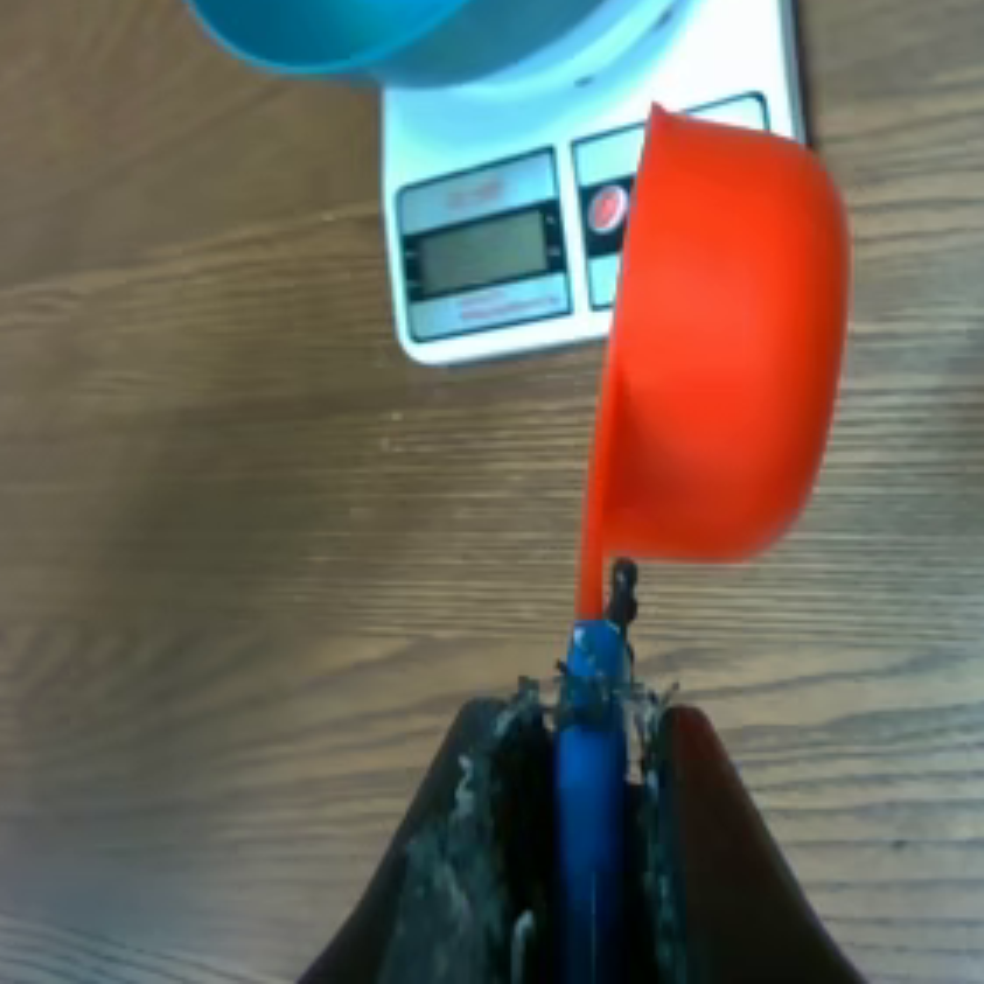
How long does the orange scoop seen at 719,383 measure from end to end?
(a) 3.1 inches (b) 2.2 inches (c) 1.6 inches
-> b
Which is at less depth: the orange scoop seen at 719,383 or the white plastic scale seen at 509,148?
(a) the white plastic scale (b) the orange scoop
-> b
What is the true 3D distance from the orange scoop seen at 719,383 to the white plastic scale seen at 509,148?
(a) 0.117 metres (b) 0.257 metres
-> b
